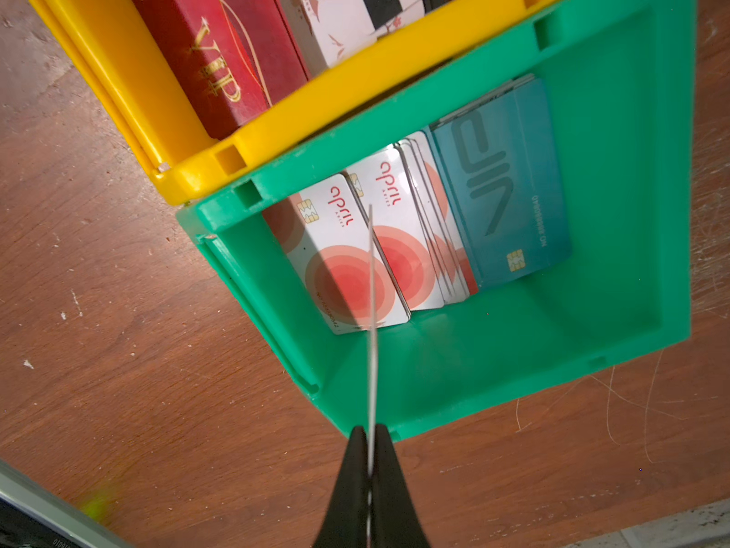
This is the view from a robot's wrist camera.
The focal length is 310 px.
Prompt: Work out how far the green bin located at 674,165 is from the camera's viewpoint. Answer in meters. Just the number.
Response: 0.088

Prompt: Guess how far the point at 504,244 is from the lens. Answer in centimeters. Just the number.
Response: 15.6

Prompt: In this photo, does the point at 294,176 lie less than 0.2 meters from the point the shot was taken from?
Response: yes

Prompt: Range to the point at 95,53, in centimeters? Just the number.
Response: 10.5

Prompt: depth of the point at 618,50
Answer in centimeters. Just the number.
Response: 8.5

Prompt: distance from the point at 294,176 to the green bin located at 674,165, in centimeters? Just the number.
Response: 11.2

